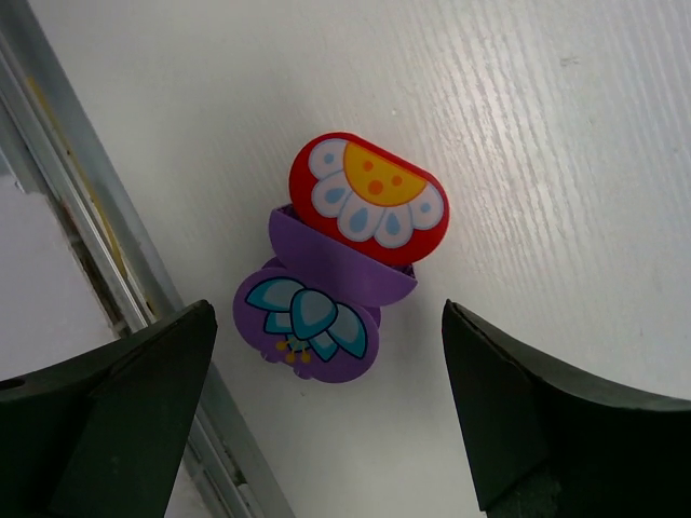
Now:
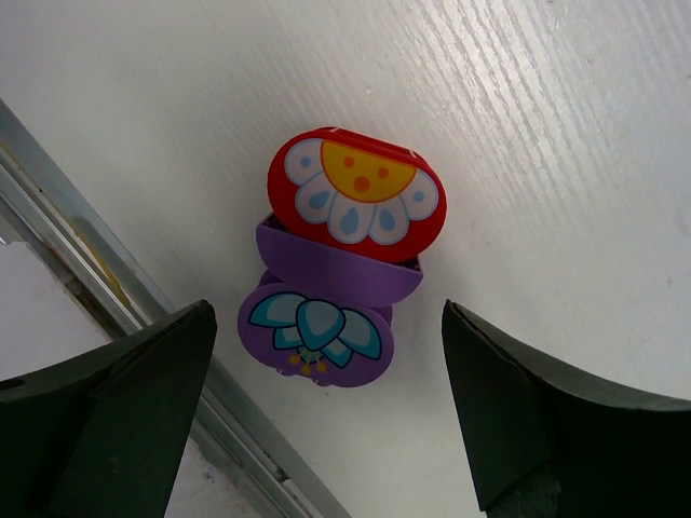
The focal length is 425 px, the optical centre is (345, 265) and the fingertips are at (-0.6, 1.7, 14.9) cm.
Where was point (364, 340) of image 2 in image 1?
[351, 336]
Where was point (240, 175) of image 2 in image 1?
[260, 167]
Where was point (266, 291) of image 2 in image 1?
[267, 274]
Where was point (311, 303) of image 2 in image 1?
[308, 292]
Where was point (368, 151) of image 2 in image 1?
[387, 159]
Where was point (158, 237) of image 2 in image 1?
[172, 215]
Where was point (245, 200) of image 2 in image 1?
[262, 191]
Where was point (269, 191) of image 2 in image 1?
[290, 181]
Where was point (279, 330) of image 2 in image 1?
[272, 314]
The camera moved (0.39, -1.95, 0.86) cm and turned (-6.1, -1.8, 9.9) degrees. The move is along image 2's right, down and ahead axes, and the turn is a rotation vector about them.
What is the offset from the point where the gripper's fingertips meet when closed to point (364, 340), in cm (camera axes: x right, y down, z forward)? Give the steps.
Same point in image 1: (351, 336)
Lens distortion: small
Without the rotation = (351, 336) rotated by (6.1, 1.8, -9.9) degrees = (372, 287)
Disparity in y = 287 - 340 = -53 px
Pixels from centre = 287 - 265 = 22 px
Depth = (focal length * move down - pixels from centre * move ahead) / disparity = (425 * (-1.95) - 22 * 0.86) / (-53) = (-828.75 - 18.92) / (-53) = -847.67 / (-53) = 16.0 cm
Right of the camera = (x - centre x) * depth / focal length = (364 - 345) * 16.0 / 425 = 0.7 cm
Down from the camera = (y - centre y) * depth / focal length = (340 - 265) * 16.0 / 425 = 2.8 cm
Offset = (right, down, depth) - fingertips = (0.7, 2.8, 16.0) - (-0.6, 1.7, 14.9) = (1.3, 1.1, 1.1) cm
Between the fingers? maybe
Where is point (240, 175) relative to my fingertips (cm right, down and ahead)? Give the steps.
Same point in image 1: (260, 167)
Lens distortion: small
Without the rotation = (260, 167) rotated by (6.1, 1.8, -9.9) degrees = (252, 135)
Disparity in y = 135 - 175 = -40 px
Pixels from centre = 135 - 265 = -130 px
Depth = (focal length * move down - pixels from centre * move ahead) / disparity = (425 * (-1.95) - (-130) * 0.86) / (-40) = (-828.75 - (-111.8)) / (-40) = -716.95 / (-40) = 17.9 cm
Right of the camera = (x - centre x) * depth / focal length = (240 - 345) * 17.9 / 425 = -4.4 cm
Down from the camera = (y - centre y) * depth / focal length = (175 - 265) * 17.9 / 425 = -3.8 cm
Offset = (right, down, depth) - fingertips = (-4.4, -3.8, 17.9) - (-0.6, 1.7, 14.9) = (-3.8, -5.5, 3.0) cm
Between the fingers? no
